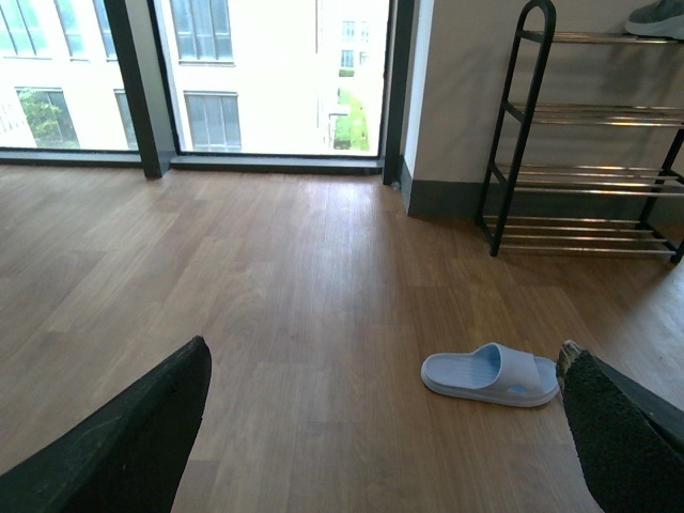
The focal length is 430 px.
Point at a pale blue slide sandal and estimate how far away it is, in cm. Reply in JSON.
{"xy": [499, 374], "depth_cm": 70.5}
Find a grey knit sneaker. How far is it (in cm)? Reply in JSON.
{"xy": [661, 18], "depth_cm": 94.7}
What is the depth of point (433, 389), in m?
0.731
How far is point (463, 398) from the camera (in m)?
0.720
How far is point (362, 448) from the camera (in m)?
0.639
